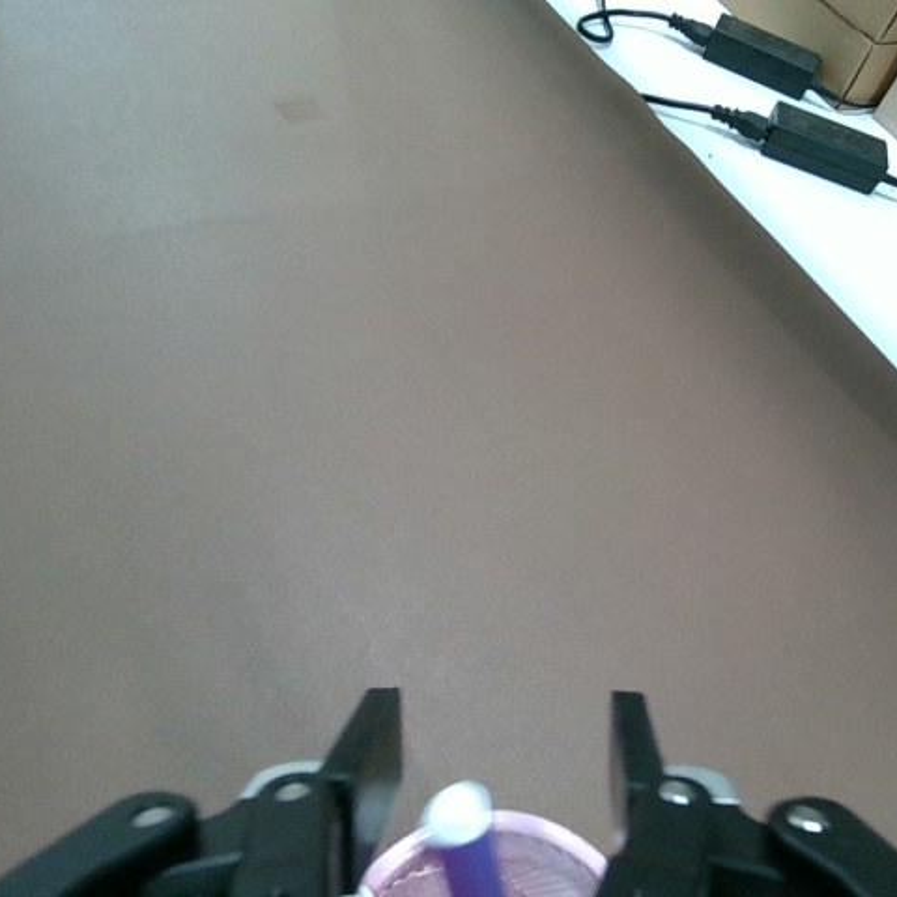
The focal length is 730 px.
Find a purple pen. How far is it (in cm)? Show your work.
Location: (466, 845)
Endpoints: (429, 846), (492, 837)
Size in the image = √((492 - 429)² + (846 - 837)²) = 64 px
Real size ≈ 1.3 cm
Depth = focal length · real size / size in the image = 730 · 1.3 / 64 = 14.8 cm
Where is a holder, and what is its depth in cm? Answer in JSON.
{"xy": [570, 868], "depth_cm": 22.1}
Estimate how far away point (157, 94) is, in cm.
45.0
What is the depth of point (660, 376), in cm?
41.4
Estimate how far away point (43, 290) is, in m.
0.35
